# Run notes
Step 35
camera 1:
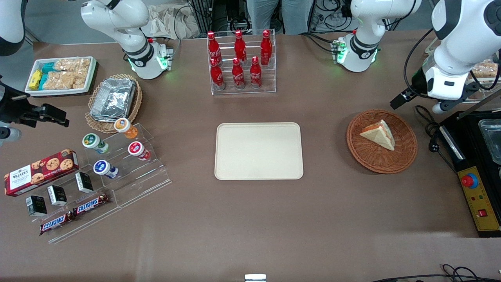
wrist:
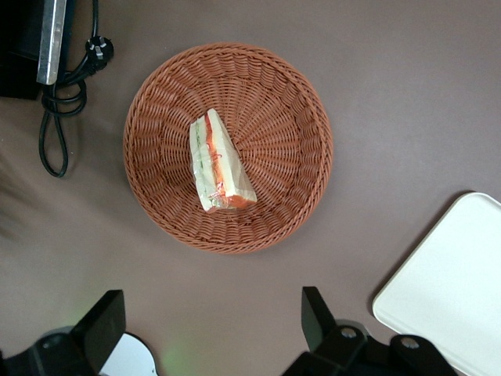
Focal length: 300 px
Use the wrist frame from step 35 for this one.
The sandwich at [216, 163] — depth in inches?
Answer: 15.1 inches
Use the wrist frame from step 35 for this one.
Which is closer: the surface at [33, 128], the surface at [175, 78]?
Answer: the surface at [175, 78]
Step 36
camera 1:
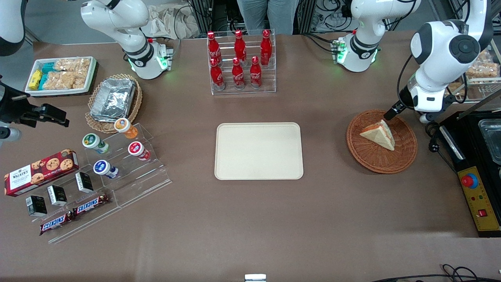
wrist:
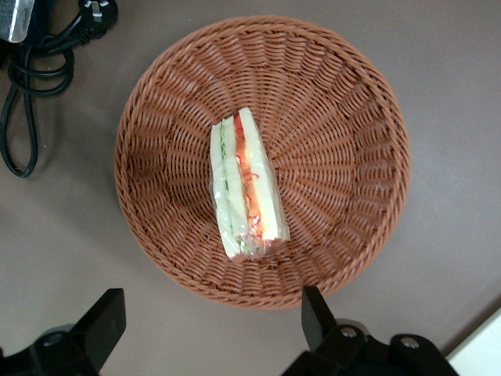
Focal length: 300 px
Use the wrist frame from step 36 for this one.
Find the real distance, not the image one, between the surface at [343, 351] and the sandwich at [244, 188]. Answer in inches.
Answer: 7.0 inches
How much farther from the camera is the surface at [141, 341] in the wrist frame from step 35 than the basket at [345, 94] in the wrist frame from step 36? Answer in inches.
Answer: 9.7 inches
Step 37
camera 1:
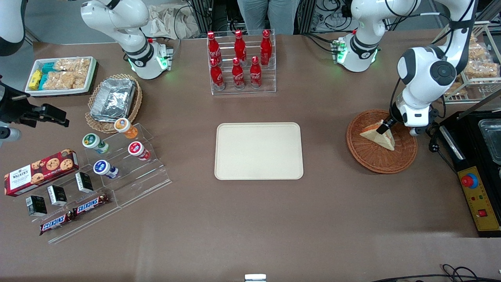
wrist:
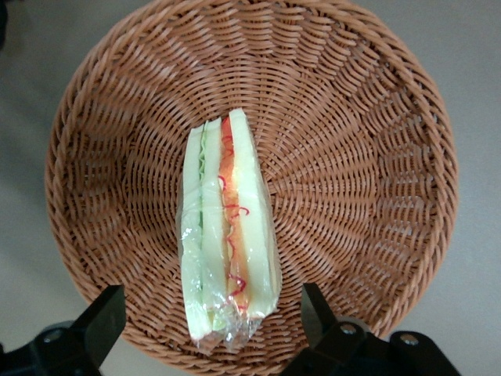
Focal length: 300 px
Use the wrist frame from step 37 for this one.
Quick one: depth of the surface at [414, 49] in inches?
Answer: 9.8 inches
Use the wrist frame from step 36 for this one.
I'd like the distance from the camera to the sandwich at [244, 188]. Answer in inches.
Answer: 10.3 inches
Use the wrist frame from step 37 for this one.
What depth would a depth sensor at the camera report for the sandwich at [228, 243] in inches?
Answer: 6.7 inches
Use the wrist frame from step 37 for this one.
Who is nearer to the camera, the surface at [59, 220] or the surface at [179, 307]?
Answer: the surface at [59, 220]
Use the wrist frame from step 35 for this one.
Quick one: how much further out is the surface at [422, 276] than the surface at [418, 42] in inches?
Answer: 2.9 inches
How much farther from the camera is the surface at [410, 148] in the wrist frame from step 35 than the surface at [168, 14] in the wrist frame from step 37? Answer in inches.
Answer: 10.4 inches
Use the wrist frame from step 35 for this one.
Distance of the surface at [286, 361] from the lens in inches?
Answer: 21.8 inches
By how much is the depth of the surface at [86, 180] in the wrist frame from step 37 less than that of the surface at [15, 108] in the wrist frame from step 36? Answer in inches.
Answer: 4.8 inches
